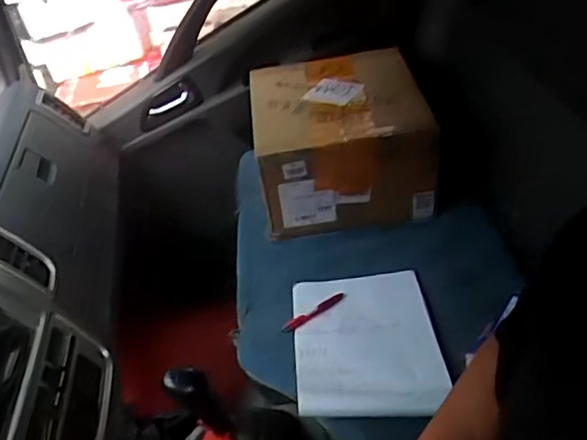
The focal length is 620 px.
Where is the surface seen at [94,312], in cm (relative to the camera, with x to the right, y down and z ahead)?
(-41.8, 19.6, 129.6)

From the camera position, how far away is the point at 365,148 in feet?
3.467

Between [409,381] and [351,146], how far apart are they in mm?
422

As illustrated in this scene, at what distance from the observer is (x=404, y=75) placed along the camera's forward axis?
3.914 feet

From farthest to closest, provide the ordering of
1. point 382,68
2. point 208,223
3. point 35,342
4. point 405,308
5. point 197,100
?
point 208,223
point 197,100
point 382,68
point 405,308
point 35,342

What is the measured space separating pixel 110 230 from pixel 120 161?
0.214 metres

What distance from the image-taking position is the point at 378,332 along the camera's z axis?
91.9 centimetres

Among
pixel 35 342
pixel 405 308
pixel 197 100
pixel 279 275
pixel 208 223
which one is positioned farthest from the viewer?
pixel 208 223

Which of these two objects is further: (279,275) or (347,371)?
(279,275)

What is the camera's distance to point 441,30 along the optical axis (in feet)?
4.372

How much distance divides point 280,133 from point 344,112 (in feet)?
0.427

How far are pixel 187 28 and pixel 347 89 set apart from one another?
1.190 feet

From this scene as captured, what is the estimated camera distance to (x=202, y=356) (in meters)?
1.468

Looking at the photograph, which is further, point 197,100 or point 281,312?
point 197,100

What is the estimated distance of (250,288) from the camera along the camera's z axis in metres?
1.065

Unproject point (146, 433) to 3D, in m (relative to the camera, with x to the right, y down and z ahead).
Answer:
(-0.320, 0.466, 1.345)

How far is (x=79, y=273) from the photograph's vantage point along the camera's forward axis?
125.1 centimetres

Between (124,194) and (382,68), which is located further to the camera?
(124,194)

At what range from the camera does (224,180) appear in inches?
63.73

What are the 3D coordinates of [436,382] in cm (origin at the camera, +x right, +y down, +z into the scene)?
(19.1, 21.6, 82.0)

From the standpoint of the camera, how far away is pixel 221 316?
1.499m

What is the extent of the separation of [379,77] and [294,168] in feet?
0.914

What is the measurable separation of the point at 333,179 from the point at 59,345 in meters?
0.526
